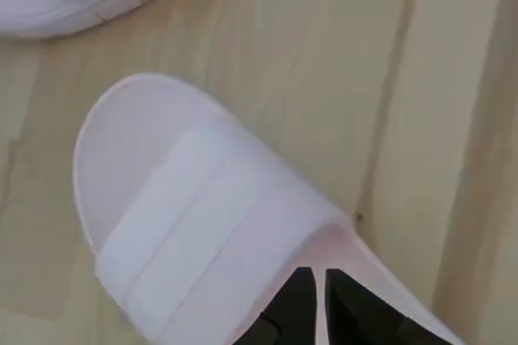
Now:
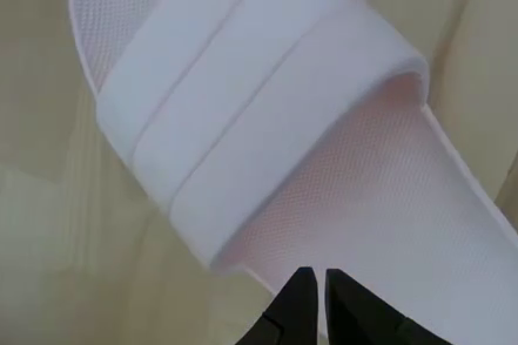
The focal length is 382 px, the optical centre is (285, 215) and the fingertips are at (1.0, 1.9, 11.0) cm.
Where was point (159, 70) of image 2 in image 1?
[145, 233]
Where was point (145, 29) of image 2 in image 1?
[133, 203]
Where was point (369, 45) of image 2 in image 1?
[298, 208]
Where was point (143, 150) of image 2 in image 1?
[137, 293]
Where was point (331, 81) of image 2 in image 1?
[273, 236]
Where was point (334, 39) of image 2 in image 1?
[272, 205]
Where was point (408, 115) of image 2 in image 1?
[342, 247]
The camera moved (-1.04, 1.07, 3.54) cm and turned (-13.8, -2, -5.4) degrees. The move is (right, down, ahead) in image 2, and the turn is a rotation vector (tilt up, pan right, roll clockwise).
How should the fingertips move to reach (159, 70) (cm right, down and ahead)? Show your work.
In image 1: (145, 233)
Lens distortion: small
Without the rotation = (145, 233) rotated by (13.8, 2, 5.4) degrees = (160, 128)
Parallax in y = 128 - 70 = 58 px
Pixels from centre = 128 - 215 = -87 px
Depth = (focal length * move down - pixels from centre * move ahead) / parallax = (382 * 1.07 - (-87) * 3.54) / 58 = (408.74 - (-307.98)) / 58 = 716.72 / 58 = 12.4 cm
Right of the camera = (x - centre x) * depth / focal length = (159 - 285) * 12.4 / 382 = -4.1 cm
Down from the camera = (y - centre y) * depth / focal length = (70 - 215) * 12.4 / 382 = -4.7 cm
From the fingertips = (right, down, depth) - fingertips = (-4.1, -4.7, 12.4) - (1.0, 1.9, 11.0) = (-5.1, -6.6, 1.4) cm
Between the fingers? no
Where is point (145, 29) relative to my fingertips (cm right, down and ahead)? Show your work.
In image 1: (133, 203)
Lens distortion: small
Without the rotation = (133, 203) rotated by (13.8, 2, 5.4) degrees = (149, 95)
Parallax in y = 95 - 29 = 66 px
Pixels from centre = 95 - 215 = -120 px
Depth = (focal length * move down - pixels from centre * move ahead) / parallax = (382 * 1.07 - (-120) * 3.54) / 66 = (408.74 - (-424.8)) / 66 = 833.54 / 66 = 12.6 cm
Right of the camera = (x - centre x) * depth / focal length = (145 - 285) * 12.6 / 382 = -4.6 cm
Down from the camera = (y - centre y) * depth / focal length = (29 - 215) * 12.6 / 382 = -6.1 cm
From the fingertips = (right, down, depth) - fingertips = (-4.6, -6.1, 12.6) - (1.0, 1.9, 11.0) = (-5.6, -8.0, 1.6) cm
Between the fingers? no
